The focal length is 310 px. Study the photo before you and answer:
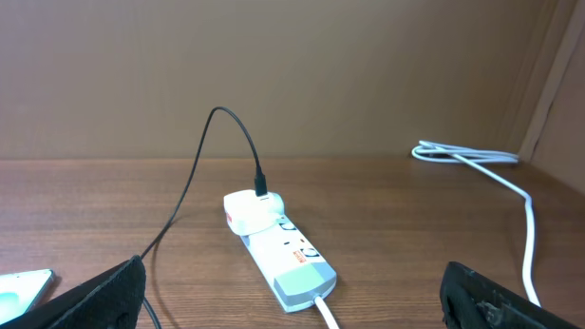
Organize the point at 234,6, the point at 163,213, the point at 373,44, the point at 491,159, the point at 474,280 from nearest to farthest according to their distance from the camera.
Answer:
the point at 474,280 < the point at 163,213 < the point at 234,6 < the point at 373,44 < the point at 491,159

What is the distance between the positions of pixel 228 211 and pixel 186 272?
0.270ft

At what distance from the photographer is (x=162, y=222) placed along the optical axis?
0.434 meters

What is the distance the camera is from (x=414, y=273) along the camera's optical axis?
35.3 cm

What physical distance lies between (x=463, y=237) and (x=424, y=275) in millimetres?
107

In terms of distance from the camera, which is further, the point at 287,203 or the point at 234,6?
the point at 234,6

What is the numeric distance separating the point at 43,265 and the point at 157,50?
0.375 metres

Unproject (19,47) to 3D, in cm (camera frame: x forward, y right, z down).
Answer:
(52.9, -47.2, -20.3)

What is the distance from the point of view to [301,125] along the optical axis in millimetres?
621

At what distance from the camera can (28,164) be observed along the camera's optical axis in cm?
59.2

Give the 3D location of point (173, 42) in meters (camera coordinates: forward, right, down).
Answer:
(0.540, -0.210, -0.215)

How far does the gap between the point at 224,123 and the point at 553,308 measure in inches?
21.61

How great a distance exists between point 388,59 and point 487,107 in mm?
241

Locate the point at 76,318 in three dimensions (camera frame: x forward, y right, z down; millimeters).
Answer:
(66, -47, 33)

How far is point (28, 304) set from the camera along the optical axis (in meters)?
0.296

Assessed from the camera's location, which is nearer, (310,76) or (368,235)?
(368,235)

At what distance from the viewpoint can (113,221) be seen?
432 millimetres

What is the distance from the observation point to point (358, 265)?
362mm

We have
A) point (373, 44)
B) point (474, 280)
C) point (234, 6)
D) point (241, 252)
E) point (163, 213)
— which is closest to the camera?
point (474, 280)

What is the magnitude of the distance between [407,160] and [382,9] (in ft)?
0.966

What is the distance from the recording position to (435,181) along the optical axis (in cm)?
56.0

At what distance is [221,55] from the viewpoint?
1.819ft

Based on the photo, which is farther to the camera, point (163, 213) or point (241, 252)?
point (163, 213)
